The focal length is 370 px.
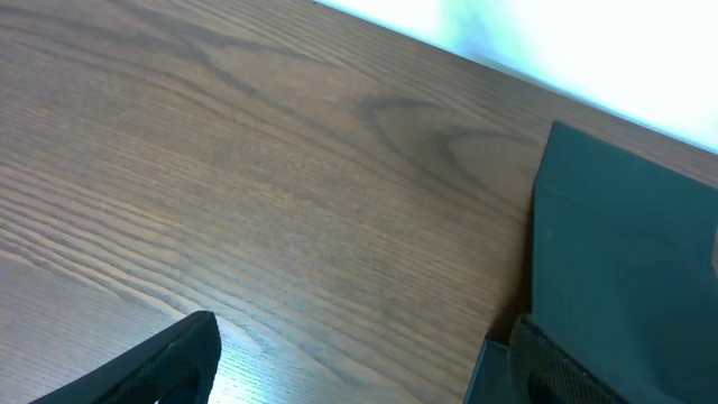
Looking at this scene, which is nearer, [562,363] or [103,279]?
[562,363]

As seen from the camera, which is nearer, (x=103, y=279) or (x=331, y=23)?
(x=103, y=279)

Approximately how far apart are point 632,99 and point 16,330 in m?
0.64

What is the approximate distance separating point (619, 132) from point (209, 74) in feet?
1.48

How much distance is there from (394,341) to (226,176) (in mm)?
226

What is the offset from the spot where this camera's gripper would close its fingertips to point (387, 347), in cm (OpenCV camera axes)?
(2.5, 10.1, 24.3)

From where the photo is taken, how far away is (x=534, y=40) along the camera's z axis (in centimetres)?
36.4

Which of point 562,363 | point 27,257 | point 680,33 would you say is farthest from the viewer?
point 27,257

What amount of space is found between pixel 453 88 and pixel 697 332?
32.9 centimetres

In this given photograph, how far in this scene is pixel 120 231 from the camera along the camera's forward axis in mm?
337

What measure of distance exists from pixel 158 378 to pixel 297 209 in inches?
11.35

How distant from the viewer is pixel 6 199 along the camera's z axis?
0.33m

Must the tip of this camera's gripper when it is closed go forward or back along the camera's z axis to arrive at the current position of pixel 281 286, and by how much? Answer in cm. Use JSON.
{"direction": "forward", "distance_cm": 24.6}

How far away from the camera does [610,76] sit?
0.38 meters

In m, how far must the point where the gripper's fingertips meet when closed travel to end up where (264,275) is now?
0.26

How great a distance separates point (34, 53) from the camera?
0.36m

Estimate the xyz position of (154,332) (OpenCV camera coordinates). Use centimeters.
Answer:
(-18.6, 11.7, 32.4)

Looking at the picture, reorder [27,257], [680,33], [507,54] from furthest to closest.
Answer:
1. [507,54]
2. [27,257]
3. [680,33]

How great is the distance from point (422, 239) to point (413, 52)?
0.21 m

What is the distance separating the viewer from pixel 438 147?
0.38 m

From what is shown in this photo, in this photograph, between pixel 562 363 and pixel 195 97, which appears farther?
pixel 195 97

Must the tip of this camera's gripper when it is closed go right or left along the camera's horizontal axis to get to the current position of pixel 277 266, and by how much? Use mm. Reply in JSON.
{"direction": "left", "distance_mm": 79}

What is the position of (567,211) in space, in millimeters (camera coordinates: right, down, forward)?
(209, 9, 369)

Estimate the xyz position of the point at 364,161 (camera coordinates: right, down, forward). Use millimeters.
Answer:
(2, -42, 371)

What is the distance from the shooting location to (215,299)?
334 mm

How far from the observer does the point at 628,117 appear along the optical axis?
0.42 meters

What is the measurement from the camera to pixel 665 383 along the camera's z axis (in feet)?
1.00
